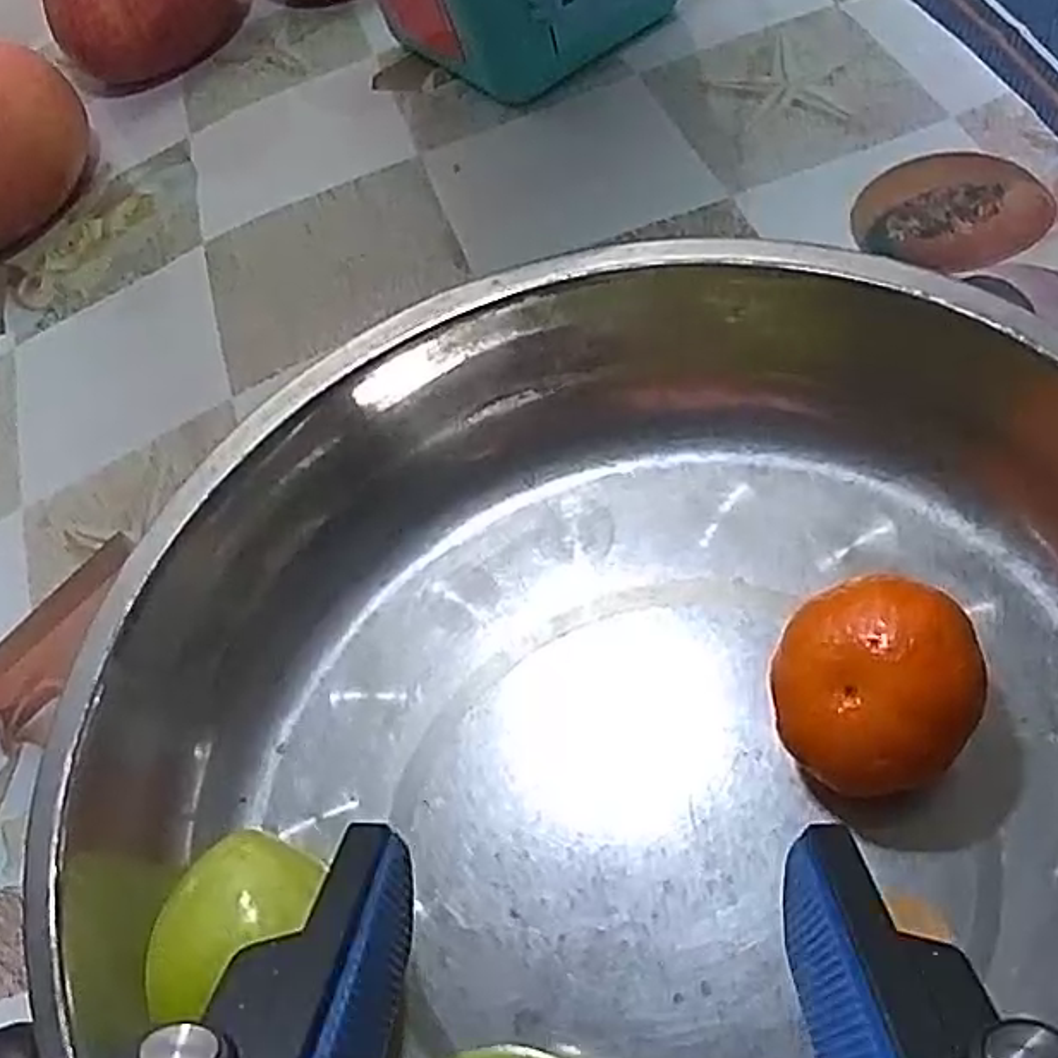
To head to the steel bowl at <696, 270>, should the mandarin move down or up in the image?
Answer: Up
Where the steel bowl at <696, 270> is the reference, is the mandarin right or left of it in the photo?
Answer: Right
if the fingers only open to 7.3cm, is the mandarin narrow enough for them? (Y/N)
Answer: Y
